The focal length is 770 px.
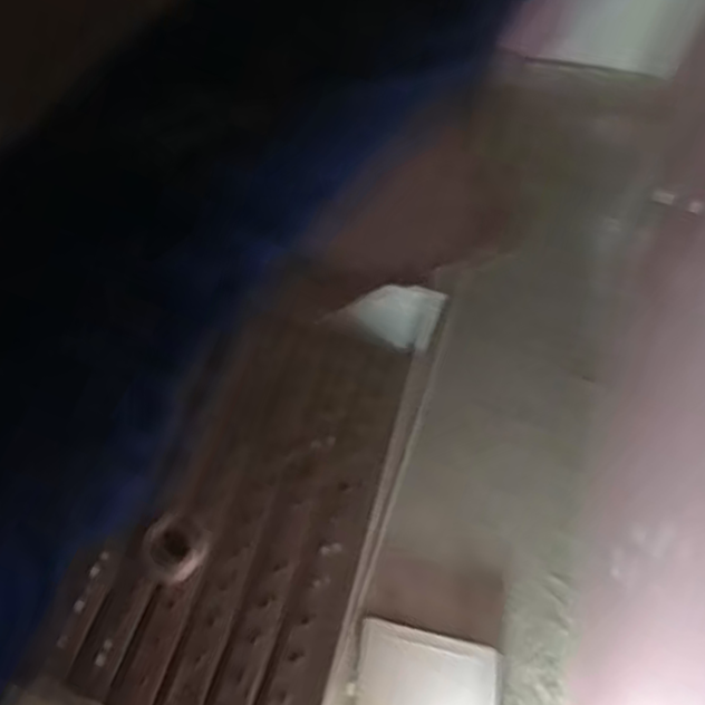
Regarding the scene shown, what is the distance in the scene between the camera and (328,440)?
1289 mm

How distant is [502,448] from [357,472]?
48.9 centimetres

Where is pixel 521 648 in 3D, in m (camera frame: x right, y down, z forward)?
(0.268, 0.491, 1.497)

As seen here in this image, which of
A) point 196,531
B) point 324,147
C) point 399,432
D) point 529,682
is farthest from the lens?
point 529,682

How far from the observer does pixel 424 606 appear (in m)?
1.523

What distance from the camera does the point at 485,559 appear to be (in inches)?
62.51

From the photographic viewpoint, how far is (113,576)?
1.125 m

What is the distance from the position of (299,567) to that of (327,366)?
0.317 meters

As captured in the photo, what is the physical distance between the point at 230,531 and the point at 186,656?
0.176 meters

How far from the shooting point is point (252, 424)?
126.8cm

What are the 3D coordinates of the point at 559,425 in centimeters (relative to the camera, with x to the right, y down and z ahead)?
(38.8, 13.1, 167.2)

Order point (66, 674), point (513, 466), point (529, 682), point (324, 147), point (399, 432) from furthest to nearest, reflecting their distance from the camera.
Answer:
point (513, 466), point (529, 682), point (399, 432), point (66, 674), point (324, 147)

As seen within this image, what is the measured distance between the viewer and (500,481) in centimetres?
164.7

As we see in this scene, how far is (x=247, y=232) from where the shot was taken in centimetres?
27.5

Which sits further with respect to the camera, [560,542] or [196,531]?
[560,542]

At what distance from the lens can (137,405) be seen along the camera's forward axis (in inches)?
10.68

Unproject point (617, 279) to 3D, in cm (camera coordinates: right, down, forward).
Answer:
(58.5, -17.8, 192.0)

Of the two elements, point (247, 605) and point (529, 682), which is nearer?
point (247, 605)

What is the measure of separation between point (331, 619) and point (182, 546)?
23.0 cm

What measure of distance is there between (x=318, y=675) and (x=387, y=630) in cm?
37.2

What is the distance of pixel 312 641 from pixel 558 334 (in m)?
0.871

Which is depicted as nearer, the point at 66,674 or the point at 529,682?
the point at 66,674

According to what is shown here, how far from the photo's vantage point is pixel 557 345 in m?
1.722
